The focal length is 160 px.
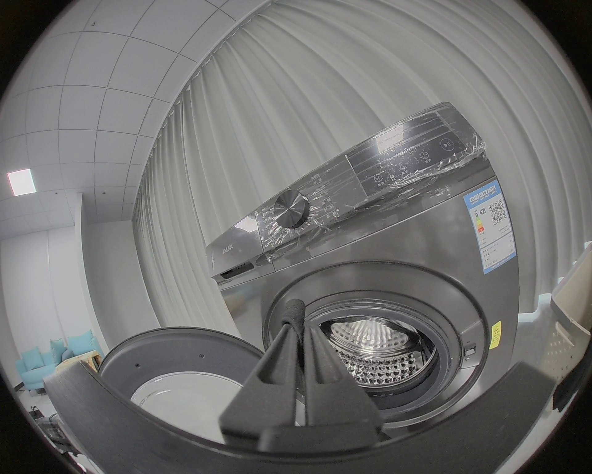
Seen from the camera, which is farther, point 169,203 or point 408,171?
point 169,203

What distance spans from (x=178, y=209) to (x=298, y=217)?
154.3 cm

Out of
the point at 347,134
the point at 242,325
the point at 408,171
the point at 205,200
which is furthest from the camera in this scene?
the point at 205,200

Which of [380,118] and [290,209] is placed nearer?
[290,209]

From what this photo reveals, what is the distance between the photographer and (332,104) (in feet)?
2.037

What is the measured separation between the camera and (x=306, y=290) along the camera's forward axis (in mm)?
276

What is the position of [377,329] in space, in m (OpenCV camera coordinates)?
(0.297, 0.342, 0.504)

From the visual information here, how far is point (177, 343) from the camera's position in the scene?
224 millimetres

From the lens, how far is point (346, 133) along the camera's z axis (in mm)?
617

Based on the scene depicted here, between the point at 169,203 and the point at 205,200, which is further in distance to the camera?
the point at 169,203

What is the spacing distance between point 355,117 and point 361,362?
37.97 inches

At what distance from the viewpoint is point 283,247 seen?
0.898 feet

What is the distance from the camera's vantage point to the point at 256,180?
0.858 m

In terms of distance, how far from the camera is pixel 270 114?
0.750 metres

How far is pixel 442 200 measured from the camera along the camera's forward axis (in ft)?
0.517

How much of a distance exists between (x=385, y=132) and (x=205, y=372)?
1.686 feet

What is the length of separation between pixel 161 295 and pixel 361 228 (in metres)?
2.979

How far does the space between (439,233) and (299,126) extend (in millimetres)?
850

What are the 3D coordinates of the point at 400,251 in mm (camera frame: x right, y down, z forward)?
(139, 19, 193)

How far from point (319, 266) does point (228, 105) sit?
4.160 feet

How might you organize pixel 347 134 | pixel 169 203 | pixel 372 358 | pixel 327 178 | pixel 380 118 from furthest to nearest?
1. pixel 169 203
2. pixel 347 134
3. pixel 380 118
4. pixel 372 358
5. pixel 327 178

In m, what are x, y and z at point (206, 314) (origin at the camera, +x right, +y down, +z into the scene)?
(-0.808, 0.700, 1.241)

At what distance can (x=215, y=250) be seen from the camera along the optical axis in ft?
1.247
